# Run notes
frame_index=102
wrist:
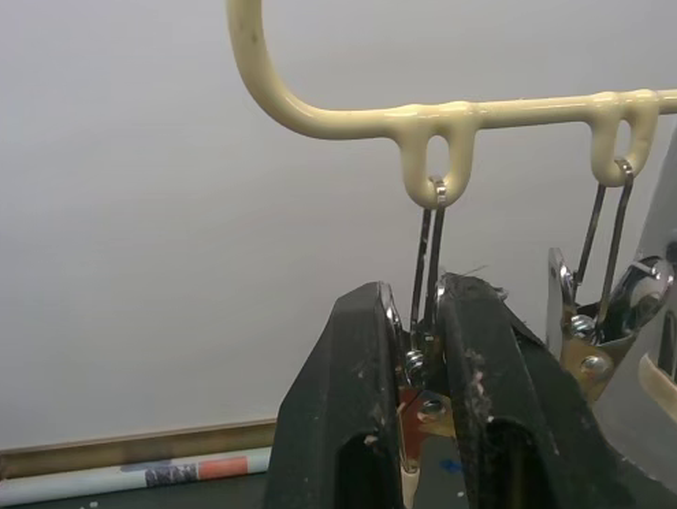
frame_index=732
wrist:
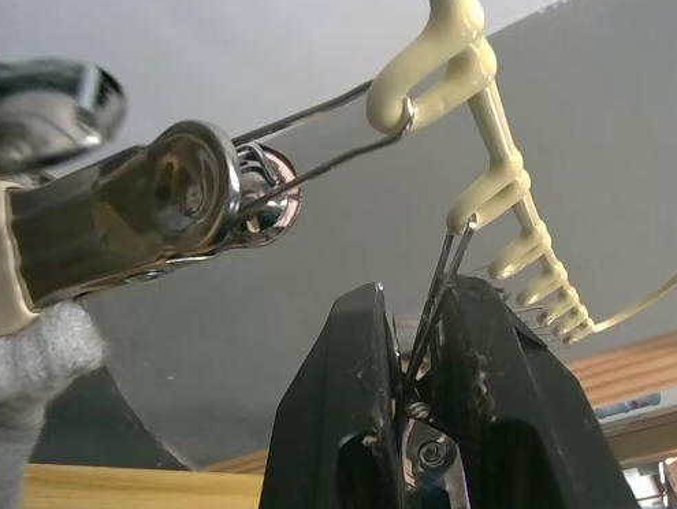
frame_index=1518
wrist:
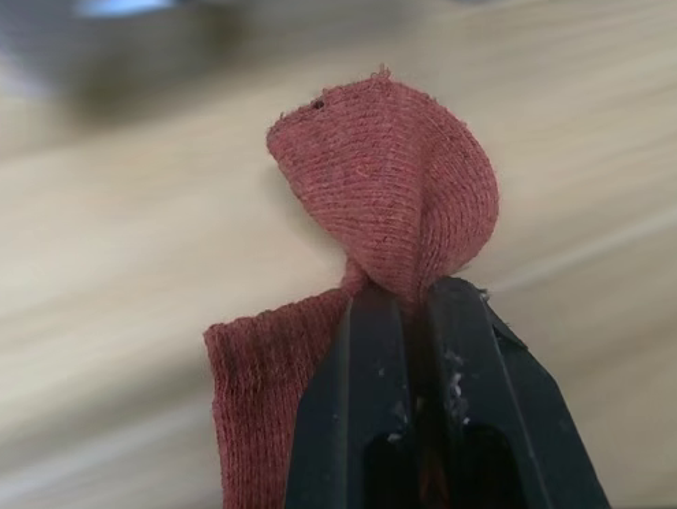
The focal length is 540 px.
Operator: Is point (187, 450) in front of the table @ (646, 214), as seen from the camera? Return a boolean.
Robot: true
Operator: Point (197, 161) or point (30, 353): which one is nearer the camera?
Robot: point (30, 353)
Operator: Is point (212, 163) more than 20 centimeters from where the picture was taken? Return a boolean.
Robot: false
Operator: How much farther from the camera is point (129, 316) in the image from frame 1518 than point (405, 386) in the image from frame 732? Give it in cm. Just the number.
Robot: 2.6
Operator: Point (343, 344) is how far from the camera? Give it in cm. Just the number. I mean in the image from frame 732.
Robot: 7.8
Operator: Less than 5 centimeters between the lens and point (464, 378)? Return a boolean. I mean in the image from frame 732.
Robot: false
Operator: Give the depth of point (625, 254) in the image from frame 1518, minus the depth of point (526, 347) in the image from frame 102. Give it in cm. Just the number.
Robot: 5.4
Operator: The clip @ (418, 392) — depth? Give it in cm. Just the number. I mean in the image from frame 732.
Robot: 9.1
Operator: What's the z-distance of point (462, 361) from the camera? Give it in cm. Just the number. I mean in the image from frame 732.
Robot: 7.0
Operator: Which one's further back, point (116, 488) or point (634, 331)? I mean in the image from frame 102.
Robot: point (116, 488)
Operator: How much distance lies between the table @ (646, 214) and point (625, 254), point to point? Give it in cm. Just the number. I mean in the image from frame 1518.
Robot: 1.4
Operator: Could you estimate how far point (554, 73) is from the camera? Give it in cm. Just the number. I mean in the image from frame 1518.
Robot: 15.1
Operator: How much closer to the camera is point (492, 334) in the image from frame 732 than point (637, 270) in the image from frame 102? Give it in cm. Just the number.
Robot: 5.9
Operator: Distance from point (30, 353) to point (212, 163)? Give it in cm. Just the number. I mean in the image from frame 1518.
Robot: 5.7
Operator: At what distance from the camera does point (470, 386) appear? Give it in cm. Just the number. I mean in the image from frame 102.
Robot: 6.7
